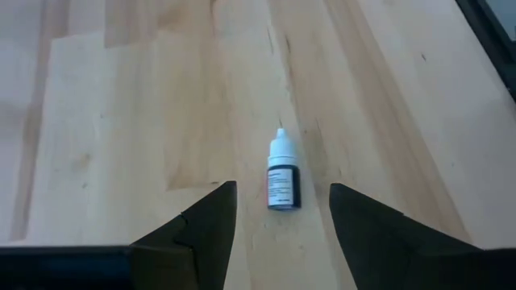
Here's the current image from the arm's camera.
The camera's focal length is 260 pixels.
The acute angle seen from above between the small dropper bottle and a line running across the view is 89 deg.
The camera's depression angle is 70 deg.
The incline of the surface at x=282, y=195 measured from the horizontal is 12 deg.
